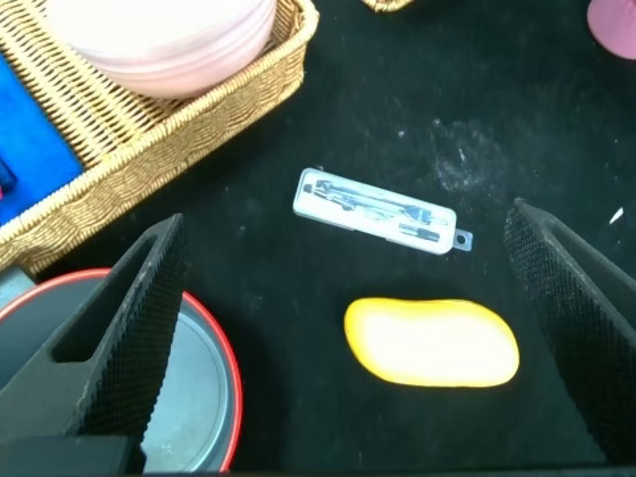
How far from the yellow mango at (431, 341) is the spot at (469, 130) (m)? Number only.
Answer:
0.198
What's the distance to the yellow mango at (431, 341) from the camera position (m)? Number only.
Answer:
0.274
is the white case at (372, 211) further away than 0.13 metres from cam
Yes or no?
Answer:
yes
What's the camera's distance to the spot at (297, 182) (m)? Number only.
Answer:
0.334
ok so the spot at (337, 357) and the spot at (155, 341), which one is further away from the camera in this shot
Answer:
spot at (337, 357)
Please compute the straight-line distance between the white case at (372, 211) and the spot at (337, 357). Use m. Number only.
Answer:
0.111
